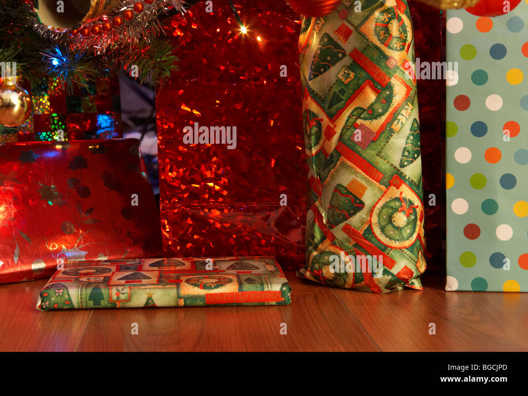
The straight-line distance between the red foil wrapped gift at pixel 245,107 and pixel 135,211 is 8 inches.
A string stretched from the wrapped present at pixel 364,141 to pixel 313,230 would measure 5 inches.
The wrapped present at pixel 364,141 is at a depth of 34 inches.
